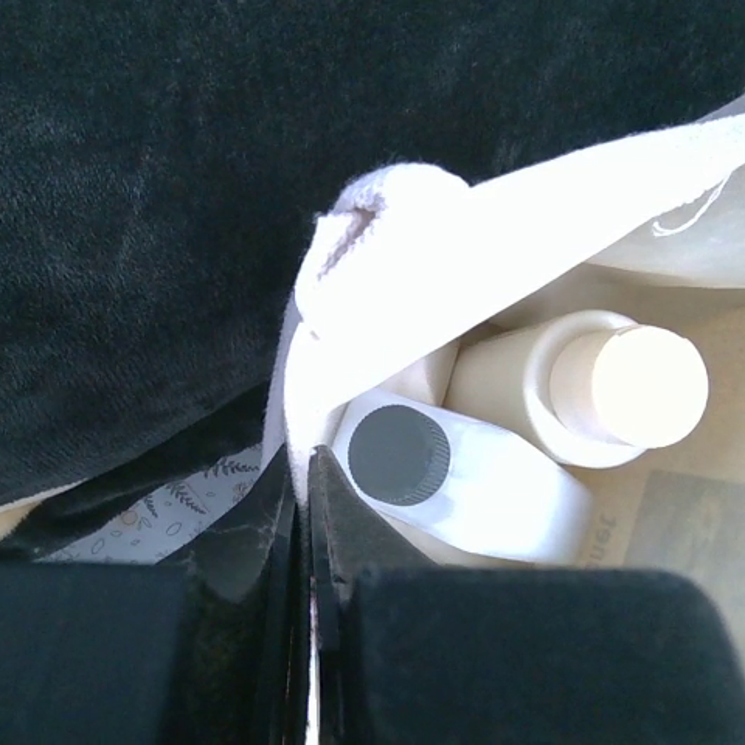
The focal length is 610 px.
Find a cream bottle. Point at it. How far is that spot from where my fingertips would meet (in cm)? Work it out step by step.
Where the fingertips would meet: at (298, 457), depth ≈ 14.9 cm
Cream bottle: at (596, 387), depth ≈ 22.3 cm
Ahead = object depth - fingertip depth = 22.3 - 14.9 = 7.4 cm
Right of the fingertips ≈ 10.9 cm
Down from the fingertips ≈ -1.7 cm
Straight-line distance = sqrt(ahead^2 + right^2 + down^2) = sqrt(7.4^2 + 10.9^2 + (-1.7)^2) = 13.3 cm
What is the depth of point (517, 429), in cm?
26.1
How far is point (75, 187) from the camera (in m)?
0.15
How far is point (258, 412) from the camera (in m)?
0.28
